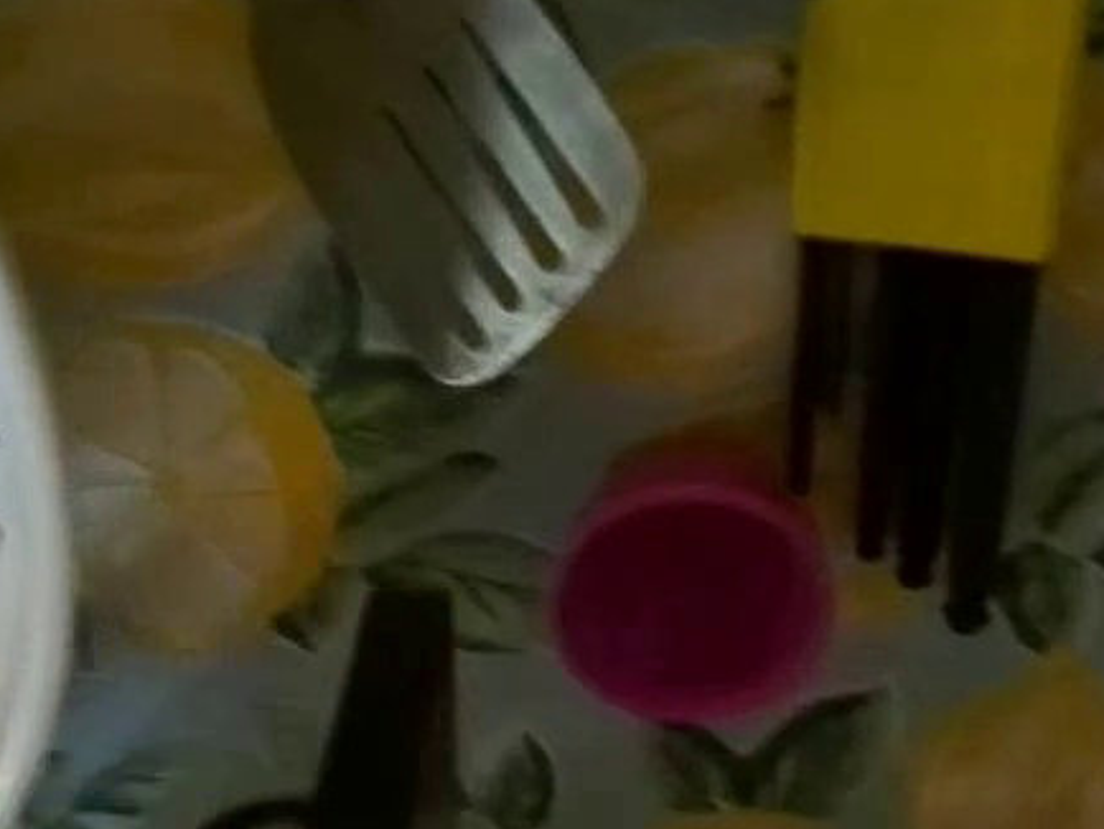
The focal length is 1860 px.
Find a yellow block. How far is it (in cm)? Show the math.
Position in the image: (937, 64)
Endpoints: (804, 25), (1079, 64)
Apparent size = √((1079 − 804)² + (64 − 25)²) = 278 px
Actual size ≈ 5.0 cm
Depth = focal length × actual size ÷ apparent size = 1860 × 5.0 ÷ 278 = 33.5 cm
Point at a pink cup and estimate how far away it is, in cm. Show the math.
Position in the image: (688, 603)
Endpoints: (676, 447), (704, 721)
Apparent size = √((704 − 676)² + (721 − 447)²) = 275 px
Actual size ≈ 6.0 cm
Depth = focal length × actual size ÷ apparent size = 1860 × 6.0 ÷ 275 = 40.6 cm
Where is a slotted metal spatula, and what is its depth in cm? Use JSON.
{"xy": [451, 133], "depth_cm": 35.9}
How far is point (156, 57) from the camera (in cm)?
36.2
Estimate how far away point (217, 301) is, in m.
0.389
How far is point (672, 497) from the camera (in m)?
0.377
